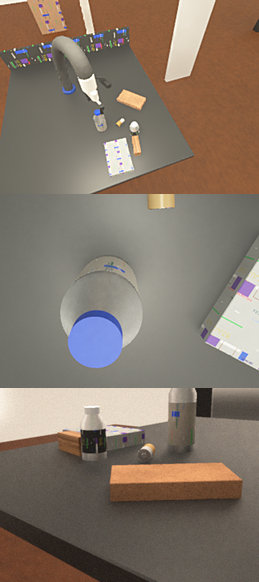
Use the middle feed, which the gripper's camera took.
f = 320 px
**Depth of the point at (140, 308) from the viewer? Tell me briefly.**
Close to 23 centimetres.

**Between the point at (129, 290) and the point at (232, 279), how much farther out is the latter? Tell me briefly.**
Roughly 12 centimetres.

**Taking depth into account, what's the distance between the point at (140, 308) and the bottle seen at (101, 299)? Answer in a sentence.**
I'd say 4 centimetres.

